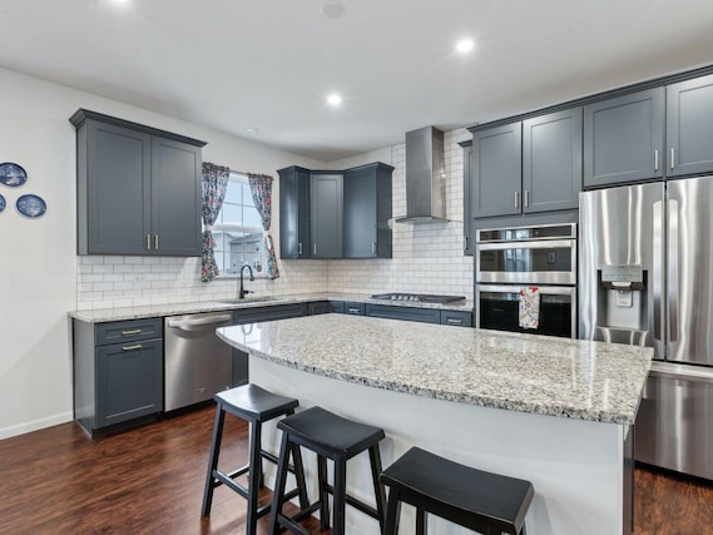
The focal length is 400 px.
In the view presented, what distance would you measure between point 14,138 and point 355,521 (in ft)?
11.6

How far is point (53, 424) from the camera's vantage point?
318cm

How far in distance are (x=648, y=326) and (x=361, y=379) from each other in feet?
7.19

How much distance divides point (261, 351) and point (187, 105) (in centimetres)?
281

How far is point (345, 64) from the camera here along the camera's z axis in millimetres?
2840

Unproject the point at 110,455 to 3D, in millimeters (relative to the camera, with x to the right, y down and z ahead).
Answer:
(-1646, 1261, 2686)

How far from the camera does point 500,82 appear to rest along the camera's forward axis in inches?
122

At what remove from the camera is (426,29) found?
2.42 m

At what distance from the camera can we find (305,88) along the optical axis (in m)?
3.22

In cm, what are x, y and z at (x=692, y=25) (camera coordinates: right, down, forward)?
(200, -144, 232)

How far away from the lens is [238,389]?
2058 mm

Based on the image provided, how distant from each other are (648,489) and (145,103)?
4.67 meters

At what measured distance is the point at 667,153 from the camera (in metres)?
2.49

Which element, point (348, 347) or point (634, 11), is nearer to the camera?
point (348, 347)

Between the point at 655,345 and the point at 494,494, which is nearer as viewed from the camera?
the point at 494,494

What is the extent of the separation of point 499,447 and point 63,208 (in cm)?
361

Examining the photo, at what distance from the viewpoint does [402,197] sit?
471 centimetres

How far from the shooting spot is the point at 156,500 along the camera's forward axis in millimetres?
2162

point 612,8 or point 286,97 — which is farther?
point 286,97

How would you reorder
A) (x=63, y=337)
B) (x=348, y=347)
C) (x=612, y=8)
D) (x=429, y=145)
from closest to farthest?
(x=348, y=347) < (x=612, y=8) < (x=63, y=337) < (x=429, y=145)

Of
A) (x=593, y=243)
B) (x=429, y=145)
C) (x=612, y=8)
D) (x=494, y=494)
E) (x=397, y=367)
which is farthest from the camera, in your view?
(x=429, y=145)

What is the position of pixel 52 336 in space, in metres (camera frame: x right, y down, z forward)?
(-2.42, 0.55, 3.20)

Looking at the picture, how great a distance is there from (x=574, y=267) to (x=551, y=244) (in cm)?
23
